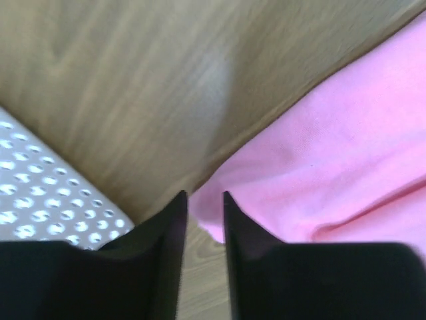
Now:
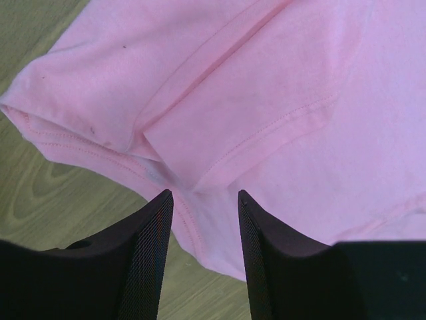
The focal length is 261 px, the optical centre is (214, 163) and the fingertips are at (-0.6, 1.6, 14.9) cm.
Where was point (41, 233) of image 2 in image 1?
[198, 281]
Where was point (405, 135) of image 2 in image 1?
out of view
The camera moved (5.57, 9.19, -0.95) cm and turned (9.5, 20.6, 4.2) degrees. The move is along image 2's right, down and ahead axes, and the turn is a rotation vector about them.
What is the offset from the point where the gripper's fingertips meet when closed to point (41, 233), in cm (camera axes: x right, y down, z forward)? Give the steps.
Same point in image 1: (198, 281)
Lens distortion: small
Without the rotation = (198, 281) rotated by (-9.5, -20.6, -4.2) degrees = (103, 358)
Parallax in y = 358 - 233 = 125 px
Pixels from centre = 358 - 163 = 195 px
Depth = (focal length * move down - pixels from centre * move ahead) / parallax = (261 * 9.19 - 195 * (-0.95)) / 125 = (2398.59 - (-185.25)) / 125 = 2583.84 / 125 = 20.7 cm
Right of the camera ≈ -14.0 cm
Down from the camera ≈ 5.5 cm
From the fingertips = (right, down, depth) - fingertips = (-14.0, 5.5, 20.7) - (-0.6, 1.6, 14.9) = (-13.4, 3.9, 5.8) cm
Between the fingers? no
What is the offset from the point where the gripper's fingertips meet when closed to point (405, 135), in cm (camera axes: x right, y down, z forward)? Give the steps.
Same point in image 1: out of view, so can't triangulate
Depth by eye ≈ 21.8 cm
Right of the camera ≈ 16.1 cm
Down from the camera ≈ -2.4 cm
From the fingertips = (right, down, depth) - fingertips = (16.1, -2.4, 21.8) - (-0.6, 1.6, 14.9) = (16.7, -4.0, 6.9) cm
Between the fingers? no
